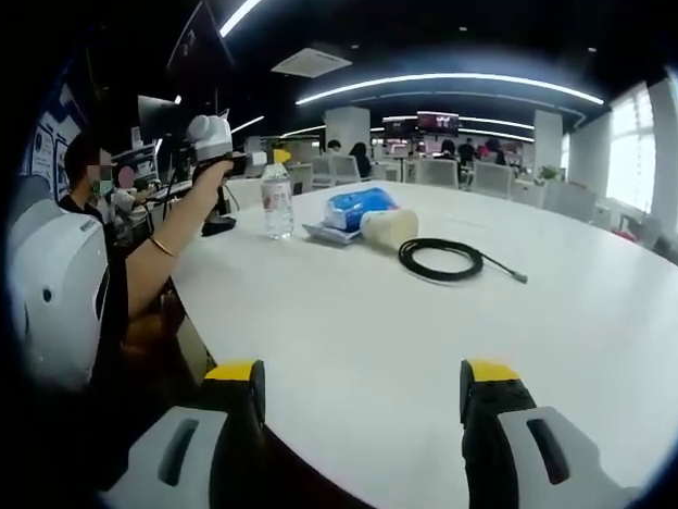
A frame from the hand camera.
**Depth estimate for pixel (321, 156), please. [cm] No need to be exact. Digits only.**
346

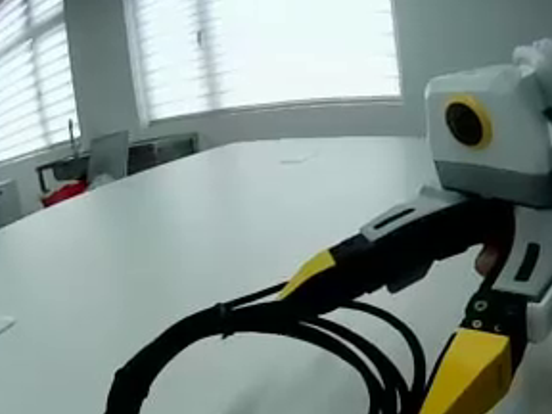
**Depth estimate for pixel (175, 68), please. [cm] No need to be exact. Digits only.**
256

